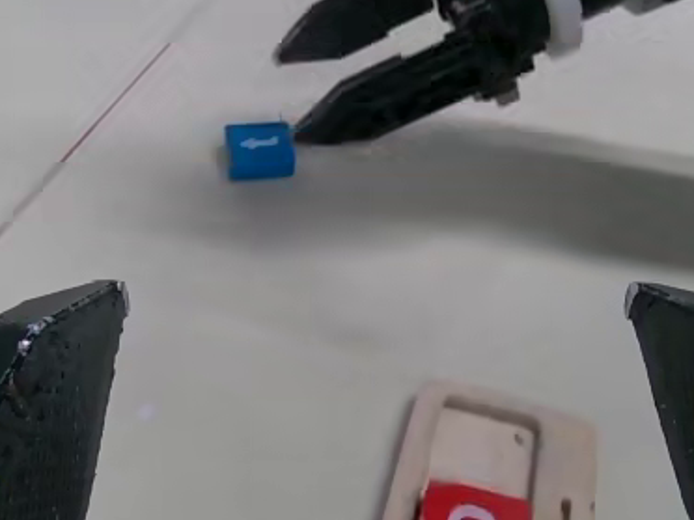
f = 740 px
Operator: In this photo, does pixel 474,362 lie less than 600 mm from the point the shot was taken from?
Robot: Yes.
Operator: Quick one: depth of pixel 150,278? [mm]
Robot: Estimated at 280 mm.
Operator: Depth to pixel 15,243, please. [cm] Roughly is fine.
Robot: Maybe 29 cm.
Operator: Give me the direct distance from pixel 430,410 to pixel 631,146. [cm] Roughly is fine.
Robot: That's roughly 18 cm.
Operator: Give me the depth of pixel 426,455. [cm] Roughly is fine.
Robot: Approximately 23 cm.
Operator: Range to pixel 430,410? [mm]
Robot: Close to 245 mm.
